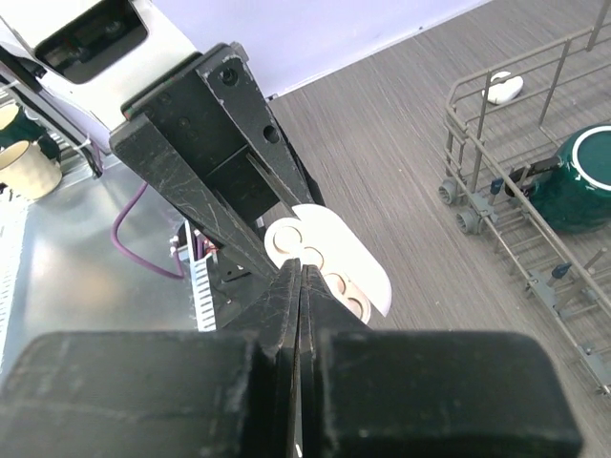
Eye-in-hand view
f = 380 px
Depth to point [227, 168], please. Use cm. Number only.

20.9

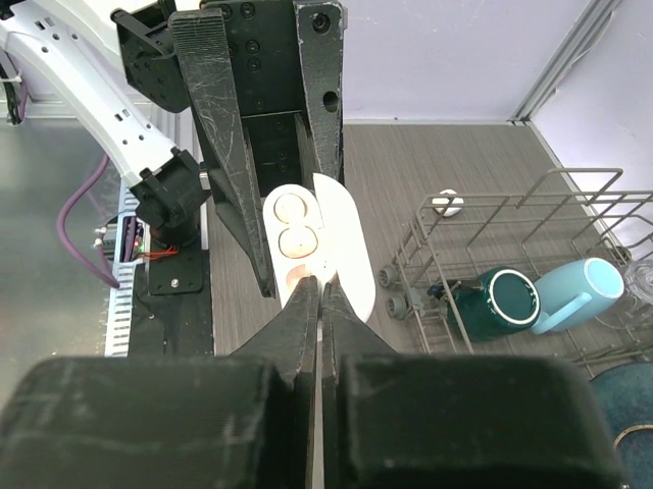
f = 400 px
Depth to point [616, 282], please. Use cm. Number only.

50.3

